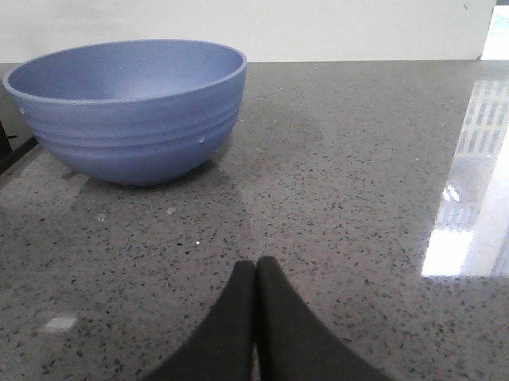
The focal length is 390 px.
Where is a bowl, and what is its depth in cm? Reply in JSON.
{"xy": [131, 108], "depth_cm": 19.5}
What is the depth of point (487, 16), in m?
0.51
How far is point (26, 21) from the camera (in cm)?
53.0
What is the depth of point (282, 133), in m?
0.34
